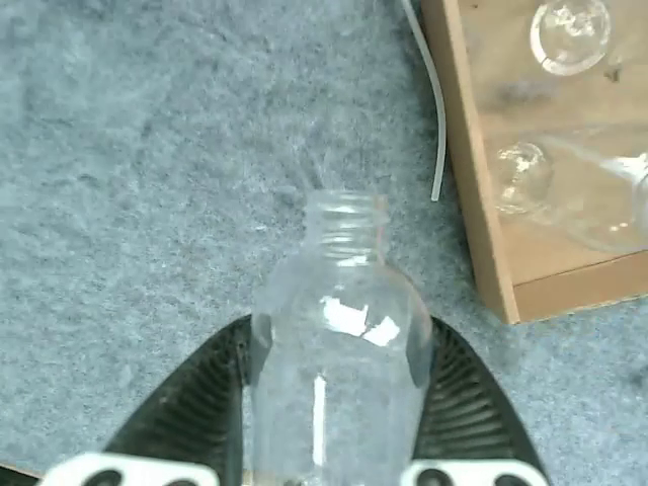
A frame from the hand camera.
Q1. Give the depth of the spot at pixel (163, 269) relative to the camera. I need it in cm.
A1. Approx. 23.4 cm.

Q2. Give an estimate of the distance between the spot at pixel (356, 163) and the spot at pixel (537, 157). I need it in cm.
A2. Approx. 8.9 cm.

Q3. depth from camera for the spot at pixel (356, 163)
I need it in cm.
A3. Approx. 22.3 cm.

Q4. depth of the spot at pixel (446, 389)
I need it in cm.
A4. Approx. 9.9 cm.

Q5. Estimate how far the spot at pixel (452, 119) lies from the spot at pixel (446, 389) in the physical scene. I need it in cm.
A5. Approx. 13.5 cm.

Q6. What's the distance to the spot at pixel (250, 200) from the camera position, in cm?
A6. Approx. 22.8 cm.

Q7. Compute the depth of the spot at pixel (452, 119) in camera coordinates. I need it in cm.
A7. Approx. 20.0 cm.

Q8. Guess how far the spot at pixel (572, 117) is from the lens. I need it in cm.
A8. Approx. 22.1 cm.

